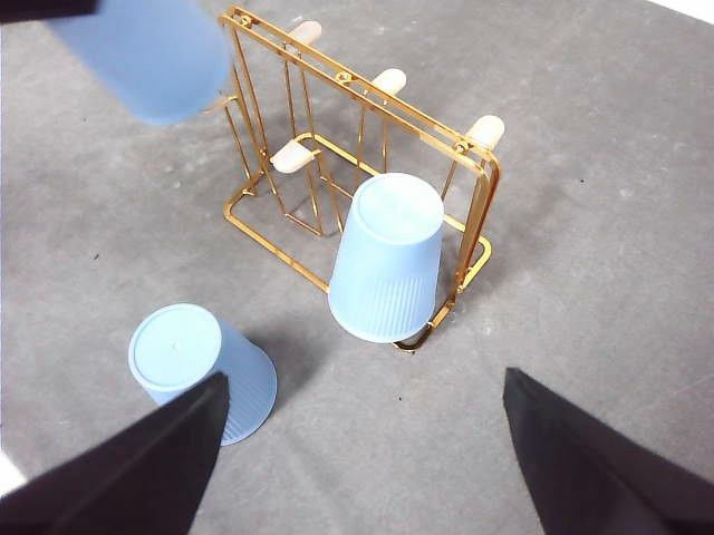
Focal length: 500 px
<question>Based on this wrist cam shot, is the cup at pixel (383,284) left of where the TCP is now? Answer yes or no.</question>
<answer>No.</answer>
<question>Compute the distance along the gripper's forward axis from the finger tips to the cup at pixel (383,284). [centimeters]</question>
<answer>Approximately 18.2 cm.</answer>
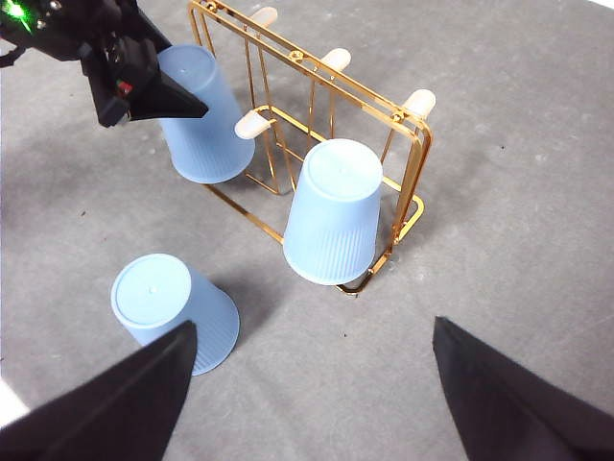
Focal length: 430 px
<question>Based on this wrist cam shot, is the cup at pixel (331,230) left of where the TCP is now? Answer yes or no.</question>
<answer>No.</answer>
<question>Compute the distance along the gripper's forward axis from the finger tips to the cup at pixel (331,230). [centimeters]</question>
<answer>Approximately 18.1 cm.</answer>
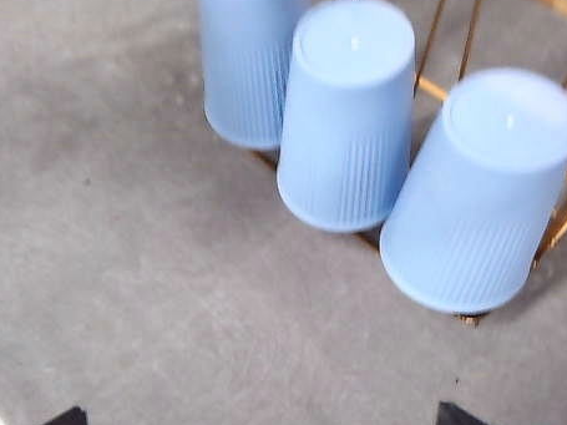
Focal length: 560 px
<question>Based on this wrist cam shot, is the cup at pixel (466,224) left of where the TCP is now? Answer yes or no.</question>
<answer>No.</answer>
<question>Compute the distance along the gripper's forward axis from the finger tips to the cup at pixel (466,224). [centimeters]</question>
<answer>Approximately 14.3 cm.</answer>
